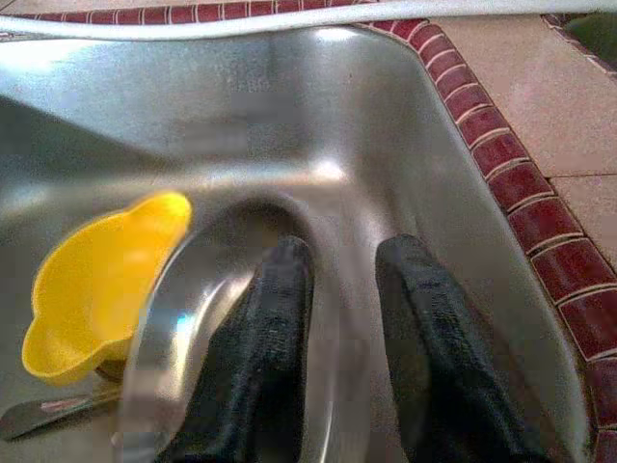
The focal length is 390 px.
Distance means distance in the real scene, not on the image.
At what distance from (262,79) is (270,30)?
0.037 metres

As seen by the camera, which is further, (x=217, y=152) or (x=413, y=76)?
(x=217, y=152)

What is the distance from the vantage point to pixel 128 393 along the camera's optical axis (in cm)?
18.6

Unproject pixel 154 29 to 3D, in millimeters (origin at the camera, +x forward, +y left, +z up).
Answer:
(253, 101, 131)

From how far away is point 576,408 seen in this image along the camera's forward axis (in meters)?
0.100

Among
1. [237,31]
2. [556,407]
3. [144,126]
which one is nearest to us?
[556,407]

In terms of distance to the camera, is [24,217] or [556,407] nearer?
[556,407]

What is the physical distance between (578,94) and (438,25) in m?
0.097

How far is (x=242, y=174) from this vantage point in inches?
13.28

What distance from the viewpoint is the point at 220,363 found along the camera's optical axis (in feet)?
0.200

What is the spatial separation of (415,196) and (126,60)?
0.713ft

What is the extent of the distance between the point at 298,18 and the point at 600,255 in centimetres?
21.2

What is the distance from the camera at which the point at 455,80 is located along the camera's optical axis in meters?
0.203

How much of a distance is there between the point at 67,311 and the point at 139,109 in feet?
0.507

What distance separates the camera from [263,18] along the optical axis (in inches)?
9.66

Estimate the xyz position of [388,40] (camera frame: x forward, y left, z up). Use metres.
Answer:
(0.242, -0.051, 0.118)

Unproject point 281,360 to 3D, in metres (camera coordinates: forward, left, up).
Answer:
(0.060, 0.004, -0.020)

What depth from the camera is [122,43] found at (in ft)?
0.853

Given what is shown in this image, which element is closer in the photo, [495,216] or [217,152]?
[495,216]

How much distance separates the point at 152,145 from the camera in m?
0.318

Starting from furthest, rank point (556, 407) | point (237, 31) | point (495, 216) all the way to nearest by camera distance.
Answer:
point (237, 31) → point (495, 216) → point (556, 407)

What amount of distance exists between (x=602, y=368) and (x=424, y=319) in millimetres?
69

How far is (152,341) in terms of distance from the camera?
194 mm
